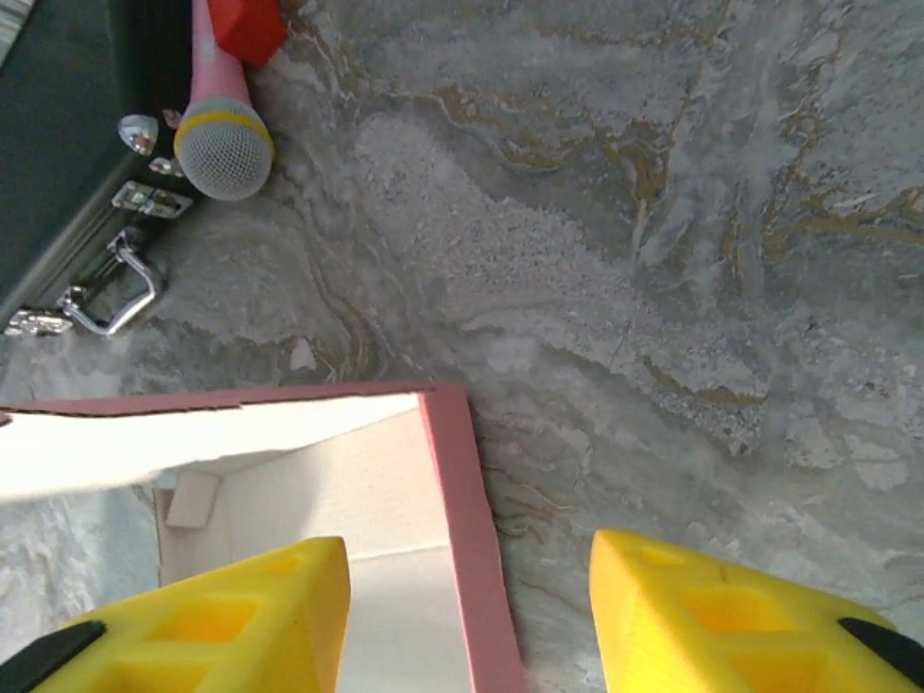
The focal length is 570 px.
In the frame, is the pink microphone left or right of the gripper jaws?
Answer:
left
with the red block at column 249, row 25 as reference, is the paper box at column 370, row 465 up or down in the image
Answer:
down
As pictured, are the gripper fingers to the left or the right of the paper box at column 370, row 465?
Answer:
right
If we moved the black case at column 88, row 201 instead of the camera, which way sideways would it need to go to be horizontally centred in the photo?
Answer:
right
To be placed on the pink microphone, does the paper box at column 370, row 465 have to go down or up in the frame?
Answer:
up
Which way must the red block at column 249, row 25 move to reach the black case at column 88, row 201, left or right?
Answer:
left
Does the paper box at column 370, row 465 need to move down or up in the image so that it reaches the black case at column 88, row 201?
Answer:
up
